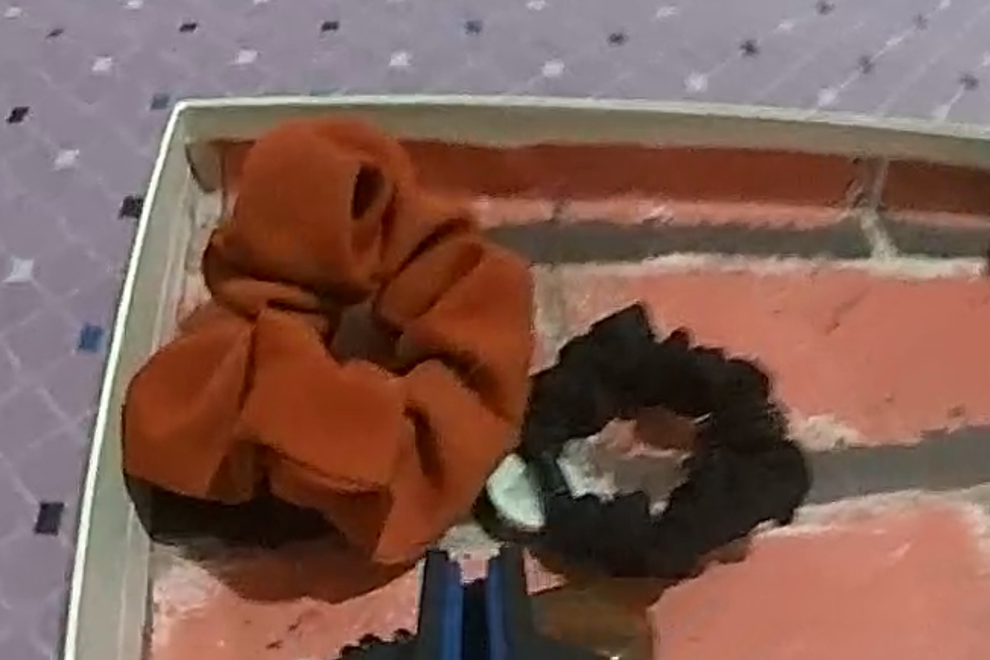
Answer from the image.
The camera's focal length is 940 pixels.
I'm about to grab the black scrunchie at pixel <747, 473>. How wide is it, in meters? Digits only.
0.055
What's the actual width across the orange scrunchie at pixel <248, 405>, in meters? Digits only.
0.076
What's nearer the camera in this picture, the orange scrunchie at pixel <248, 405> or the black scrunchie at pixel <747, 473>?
orange scrunchie
